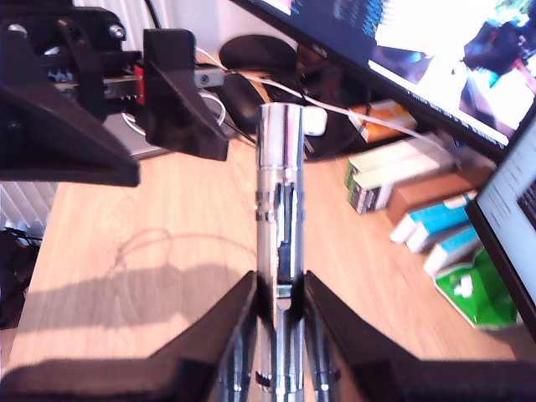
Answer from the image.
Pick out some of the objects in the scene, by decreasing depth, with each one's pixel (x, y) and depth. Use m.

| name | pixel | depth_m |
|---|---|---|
| black monitor stand | [328, 83] | 0.759 |
| white cable | [347, 112] | 0.669 |
| orange box | [389, 110] | 0.662 |
| brown box | [405, 198] | 0.505 |
| green packet | [476, 290] | 0.459 |
| computer monitor | [467, 68] | 0.430 |
| computer monitor | [503, 214] | 0.361 |

